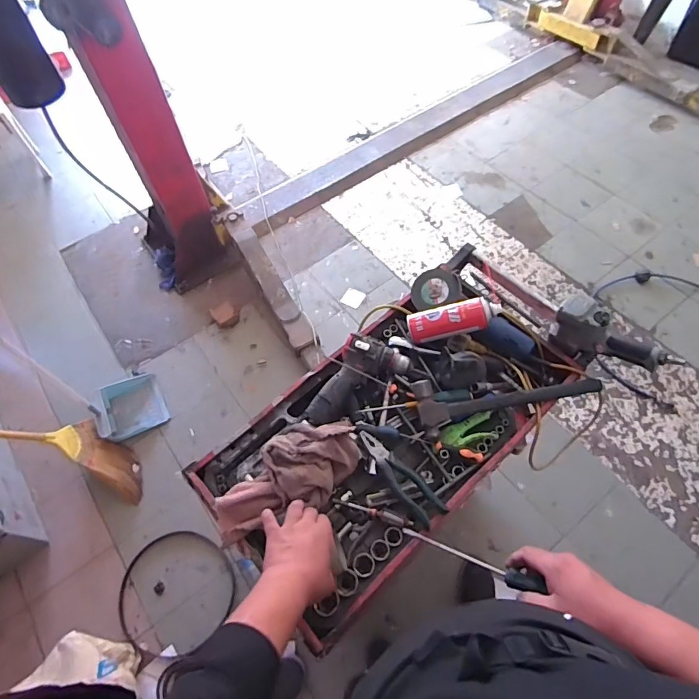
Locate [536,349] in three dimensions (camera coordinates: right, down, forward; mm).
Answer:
(395, 1, 932)

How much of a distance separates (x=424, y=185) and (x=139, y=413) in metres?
1.785

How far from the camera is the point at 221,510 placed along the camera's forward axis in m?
0.754

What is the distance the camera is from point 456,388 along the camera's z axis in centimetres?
86.0

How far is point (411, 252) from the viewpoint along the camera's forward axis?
2120 mm

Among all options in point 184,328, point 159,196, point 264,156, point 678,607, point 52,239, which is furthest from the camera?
point 264,156

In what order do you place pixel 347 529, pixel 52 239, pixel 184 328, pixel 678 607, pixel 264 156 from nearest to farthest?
pixel 347 529, pixel 678 607, pixel 184 328, pixel 52 239, pixel 264 156

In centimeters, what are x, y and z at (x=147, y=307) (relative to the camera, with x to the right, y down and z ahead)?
(-92.9, -19.5, 202.7)

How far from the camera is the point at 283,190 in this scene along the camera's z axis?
2.355m

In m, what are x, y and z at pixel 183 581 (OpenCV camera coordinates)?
(-0.543, 0.759, 1.440)

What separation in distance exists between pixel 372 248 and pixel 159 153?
985mm

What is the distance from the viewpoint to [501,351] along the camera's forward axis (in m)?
0.926

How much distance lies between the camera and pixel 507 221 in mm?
2169

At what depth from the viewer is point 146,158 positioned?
1.618 metres

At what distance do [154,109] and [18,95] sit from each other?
0.389 metres

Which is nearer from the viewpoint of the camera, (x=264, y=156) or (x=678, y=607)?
(x=678, y=607)

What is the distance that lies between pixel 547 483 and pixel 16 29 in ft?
7.098

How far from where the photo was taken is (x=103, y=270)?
2117 mm

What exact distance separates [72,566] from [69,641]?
35.8cm

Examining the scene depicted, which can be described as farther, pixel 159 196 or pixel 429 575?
pixel 159 196

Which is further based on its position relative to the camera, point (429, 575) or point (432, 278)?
point (429, 575)

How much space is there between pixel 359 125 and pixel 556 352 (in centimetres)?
210.9

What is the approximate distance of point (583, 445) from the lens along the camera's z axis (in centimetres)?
160.7
